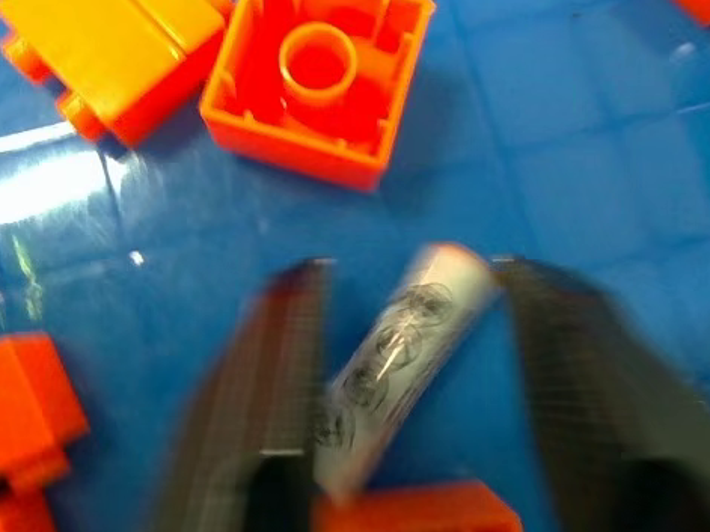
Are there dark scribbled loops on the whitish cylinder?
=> Yes, several dark loops.
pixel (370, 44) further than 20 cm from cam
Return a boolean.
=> False
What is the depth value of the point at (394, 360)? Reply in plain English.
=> 10.8 cm.
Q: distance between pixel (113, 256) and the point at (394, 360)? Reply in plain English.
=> I get 5.9 cm.
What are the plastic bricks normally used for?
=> They are normally snapped together to build toy models and structures.
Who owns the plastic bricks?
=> The photo can't tell me that.
